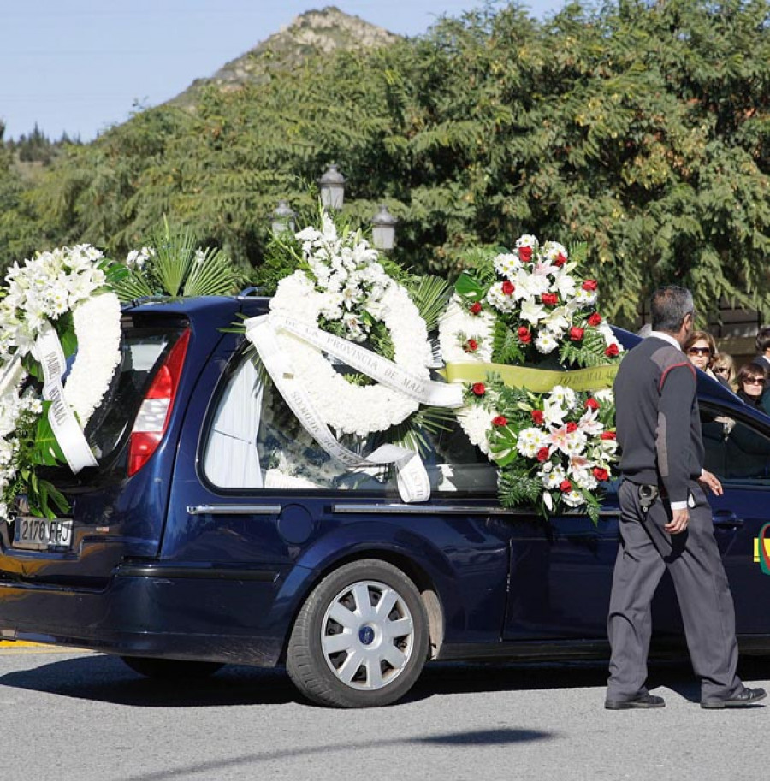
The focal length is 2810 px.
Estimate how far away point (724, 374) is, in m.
17.709
